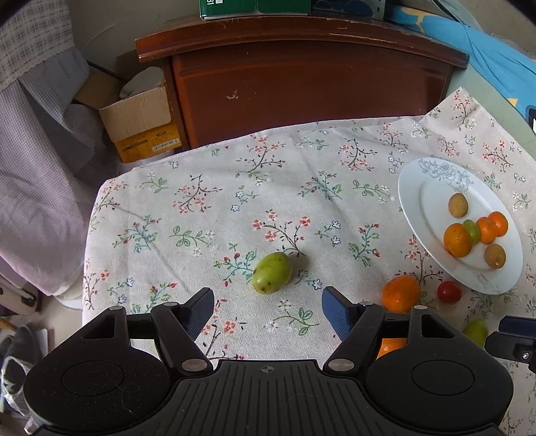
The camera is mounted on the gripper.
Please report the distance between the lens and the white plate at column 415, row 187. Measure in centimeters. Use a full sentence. The z-distance from the camera to the white plate at column 415, row 187 is 25.6cm.
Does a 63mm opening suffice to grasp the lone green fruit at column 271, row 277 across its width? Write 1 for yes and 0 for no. 1
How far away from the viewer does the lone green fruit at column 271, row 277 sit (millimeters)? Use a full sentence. In camera coordinates, the lone green fruit at column 271, row 277 has a depth of 183mm.
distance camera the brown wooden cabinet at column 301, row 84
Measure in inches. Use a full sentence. In this image, the depth of the brown wooden cabinet at column 301, row 84 is roughly 10.6in.
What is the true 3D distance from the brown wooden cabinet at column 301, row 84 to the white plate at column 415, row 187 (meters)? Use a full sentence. A string stretched from the brown wooden cabinet at column 301, row 84 to the white plate at column 415, row 187 would measure 0.187m.
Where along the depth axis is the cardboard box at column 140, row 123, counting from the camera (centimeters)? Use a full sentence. The distance from the camera to the cardboard box at column 140, row 123 is 35.8cm.
